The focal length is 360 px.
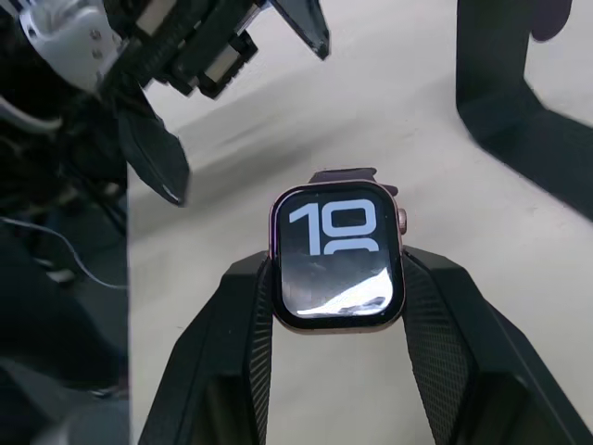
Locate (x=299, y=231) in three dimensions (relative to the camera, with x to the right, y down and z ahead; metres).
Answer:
(0.001, 0.002, 0.099)

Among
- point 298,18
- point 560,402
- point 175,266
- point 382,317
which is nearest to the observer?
point 560,402

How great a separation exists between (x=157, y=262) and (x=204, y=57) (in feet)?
0.49

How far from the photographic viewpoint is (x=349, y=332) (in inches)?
3.72

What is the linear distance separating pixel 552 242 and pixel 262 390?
0.17m

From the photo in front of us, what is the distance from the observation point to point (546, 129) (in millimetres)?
227

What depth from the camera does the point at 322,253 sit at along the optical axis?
0.10 metres

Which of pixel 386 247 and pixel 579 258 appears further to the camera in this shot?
pixel 579 258

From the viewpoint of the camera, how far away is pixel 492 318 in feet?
0.21

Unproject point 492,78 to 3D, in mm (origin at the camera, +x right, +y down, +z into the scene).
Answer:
(120, -88, 221)

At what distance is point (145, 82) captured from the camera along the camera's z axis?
16.0cm

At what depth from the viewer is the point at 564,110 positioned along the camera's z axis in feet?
0.76

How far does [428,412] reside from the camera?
0.08 m

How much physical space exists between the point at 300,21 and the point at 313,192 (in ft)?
0.29

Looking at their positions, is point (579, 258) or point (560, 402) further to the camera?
point (579, 258)

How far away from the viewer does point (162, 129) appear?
17.0 centimetres

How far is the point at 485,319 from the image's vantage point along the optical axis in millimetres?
65

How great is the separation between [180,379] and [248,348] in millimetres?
12

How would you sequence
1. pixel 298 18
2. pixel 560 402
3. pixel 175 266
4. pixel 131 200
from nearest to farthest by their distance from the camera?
pixel 560 402 < pixel 298 18 < pixel 175 266 < pixel 131 200

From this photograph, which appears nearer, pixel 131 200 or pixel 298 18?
pixel 298 18

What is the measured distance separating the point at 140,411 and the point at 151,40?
0.566 feet

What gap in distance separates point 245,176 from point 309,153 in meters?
0.05

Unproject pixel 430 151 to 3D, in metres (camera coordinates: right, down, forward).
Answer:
(0.090, -0.048, 0.246)
